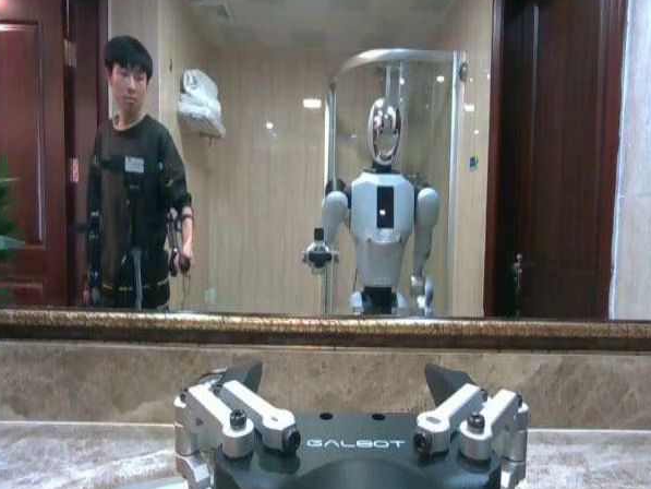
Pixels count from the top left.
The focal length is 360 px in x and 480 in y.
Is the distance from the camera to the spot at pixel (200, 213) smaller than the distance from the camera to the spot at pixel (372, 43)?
yep
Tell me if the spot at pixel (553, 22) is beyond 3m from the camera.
nope
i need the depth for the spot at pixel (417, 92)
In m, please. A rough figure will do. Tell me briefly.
Depth: 2.4m.
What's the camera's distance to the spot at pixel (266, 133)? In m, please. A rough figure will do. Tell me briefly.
Approximately 2.3m.
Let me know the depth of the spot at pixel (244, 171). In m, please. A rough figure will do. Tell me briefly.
Close to 2.2m.
